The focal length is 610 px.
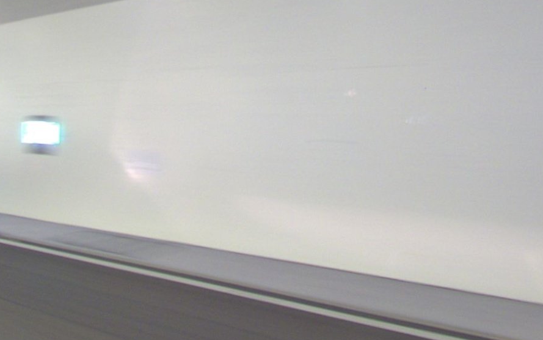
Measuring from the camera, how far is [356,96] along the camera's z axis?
6074mm

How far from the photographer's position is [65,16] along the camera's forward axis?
825cm

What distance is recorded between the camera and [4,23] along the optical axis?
904 cm

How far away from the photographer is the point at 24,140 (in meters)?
8.84

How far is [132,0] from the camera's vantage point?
7.54 m

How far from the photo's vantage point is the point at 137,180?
7.57 metres
